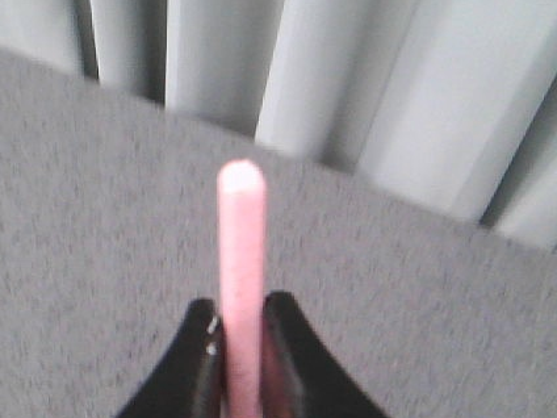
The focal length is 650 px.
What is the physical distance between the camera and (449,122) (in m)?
0.451

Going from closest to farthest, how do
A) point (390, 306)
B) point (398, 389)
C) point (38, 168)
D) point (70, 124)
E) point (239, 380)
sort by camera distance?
point (239, 380) → point (398, 389) → point (390, 306) → point (38, 168) → point (70, 124)

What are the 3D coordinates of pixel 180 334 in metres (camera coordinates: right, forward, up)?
(-0.015, 0.099, -0.019)

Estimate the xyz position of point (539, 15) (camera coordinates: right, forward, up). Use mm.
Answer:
(147, 373, 110)

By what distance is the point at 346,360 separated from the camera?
405 millimetres

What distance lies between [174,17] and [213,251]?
7.20 inches

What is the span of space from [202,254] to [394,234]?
14.1 cm

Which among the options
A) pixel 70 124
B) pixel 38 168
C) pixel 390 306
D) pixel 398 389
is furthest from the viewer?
pixel 70 124

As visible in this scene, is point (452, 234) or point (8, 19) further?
point (8, 19)

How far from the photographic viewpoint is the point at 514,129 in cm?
43.4

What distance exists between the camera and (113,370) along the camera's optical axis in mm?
376

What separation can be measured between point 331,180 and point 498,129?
128 millimetres

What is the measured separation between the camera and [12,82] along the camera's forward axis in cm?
52.3

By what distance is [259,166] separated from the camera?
50.1 centimetres

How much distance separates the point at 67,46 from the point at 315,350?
502 mm

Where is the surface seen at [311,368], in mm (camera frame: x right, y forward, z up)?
(4, 88, -21)

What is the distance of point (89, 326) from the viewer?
1.285 ft

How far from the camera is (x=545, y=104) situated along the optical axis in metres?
0.452

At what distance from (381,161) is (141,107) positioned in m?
0.201

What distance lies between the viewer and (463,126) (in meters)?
0.445

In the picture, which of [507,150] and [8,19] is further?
[8,19]

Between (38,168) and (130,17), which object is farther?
(130,17)

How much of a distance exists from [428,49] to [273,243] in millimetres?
168
